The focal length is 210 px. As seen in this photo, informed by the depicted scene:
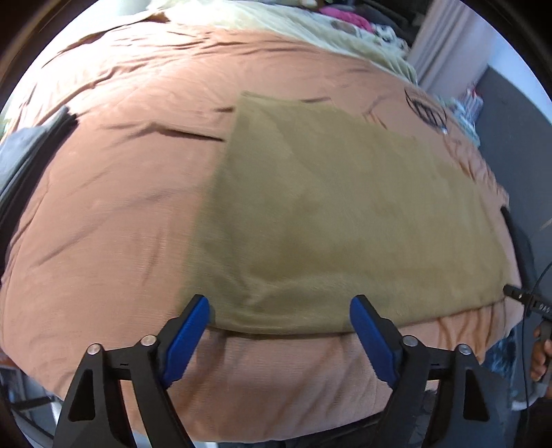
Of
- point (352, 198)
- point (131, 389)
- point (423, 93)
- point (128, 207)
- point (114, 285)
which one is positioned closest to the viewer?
point (131, 389)

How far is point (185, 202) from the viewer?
0.549 ft

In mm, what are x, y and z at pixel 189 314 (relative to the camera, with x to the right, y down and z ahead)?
(-40, 35, 88)

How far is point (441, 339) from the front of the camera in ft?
0.475

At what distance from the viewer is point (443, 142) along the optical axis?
0.431 meters

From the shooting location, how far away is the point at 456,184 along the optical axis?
28.0cm

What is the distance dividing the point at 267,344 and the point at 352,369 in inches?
2.51

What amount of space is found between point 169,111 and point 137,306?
0.252 metres

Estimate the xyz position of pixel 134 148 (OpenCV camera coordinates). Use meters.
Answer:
(-0.159, -0.100, 0.183)

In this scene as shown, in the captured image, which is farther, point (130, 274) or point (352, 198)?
point (352, 198)

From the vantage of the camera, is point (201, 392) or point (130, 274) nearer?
point (201, 392)

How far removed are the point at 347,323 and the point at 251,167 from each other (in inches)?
6.02

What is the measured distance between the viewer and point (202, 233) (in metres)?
0.144

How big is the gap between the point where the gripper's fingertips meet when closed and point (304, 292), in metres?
0.022

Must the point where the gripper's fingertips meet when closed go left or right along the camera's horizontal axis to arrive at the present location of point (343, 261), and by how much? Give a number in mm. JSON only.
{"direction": "right", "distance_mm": 53}

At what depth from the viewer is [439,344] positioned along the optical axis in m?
0.142

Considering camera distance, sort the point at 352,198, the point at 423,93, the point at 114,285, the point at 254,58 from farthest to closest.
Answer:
1. the point at 423,93
2. the point at 254,58
3. the point at 352,198
4. the point at 114,285

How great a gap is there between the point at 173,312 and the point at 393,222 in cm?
21.6

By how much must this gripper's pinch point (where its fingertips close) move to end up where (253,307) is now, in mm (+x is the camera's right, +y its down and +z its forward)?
(-15, 10, 1)

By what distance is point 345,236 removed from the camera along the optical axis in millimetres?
174

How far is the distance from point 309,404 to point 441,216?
0.860ft

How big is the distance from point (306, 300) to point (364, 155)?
20.4 cm

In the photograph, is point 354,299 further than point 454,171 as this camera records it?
No

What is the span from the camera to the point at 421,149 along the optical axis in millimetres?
305

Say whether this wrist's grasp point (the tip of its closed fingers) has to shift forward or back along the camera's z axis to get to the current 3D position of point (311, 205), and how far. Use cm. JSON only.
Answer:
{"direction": "forward", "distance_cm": 5.0}

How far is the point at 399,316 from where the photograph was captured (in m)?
0.147

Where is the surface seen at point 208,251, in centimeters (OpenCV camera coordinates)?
(-4.7, 0.9, 14.0)
